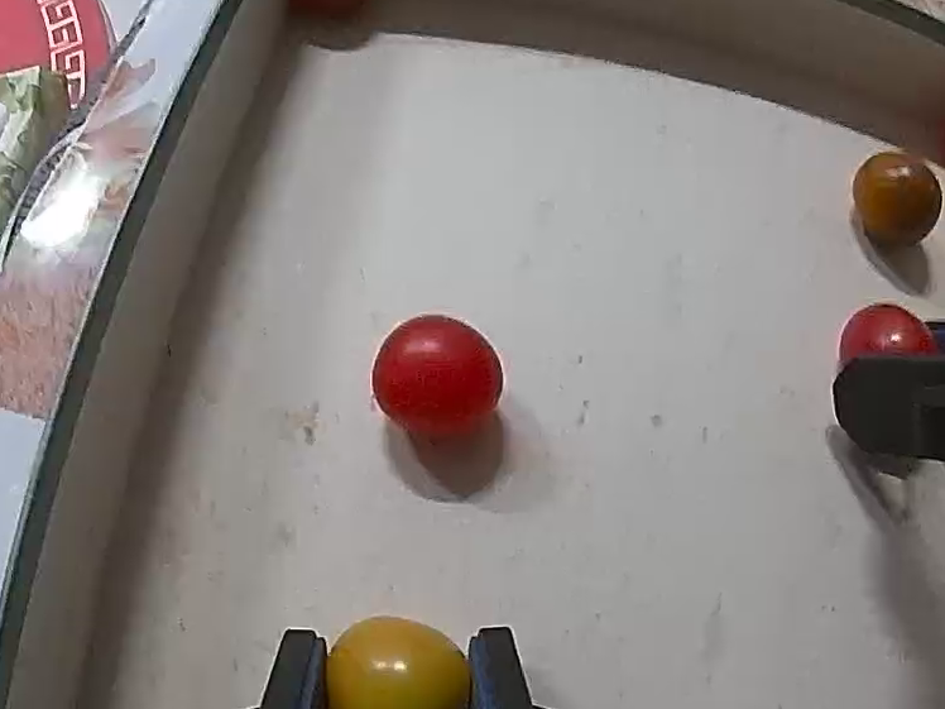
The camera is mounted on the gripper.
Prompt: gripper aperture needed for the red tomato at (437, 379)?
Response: ~21 mm

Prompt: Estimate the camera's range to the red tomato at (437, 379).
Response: ~127 mm

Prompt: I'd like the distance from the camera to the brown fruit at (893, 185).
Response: ~144 mm

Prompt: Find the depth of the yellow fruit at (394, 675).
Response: ~111 mm

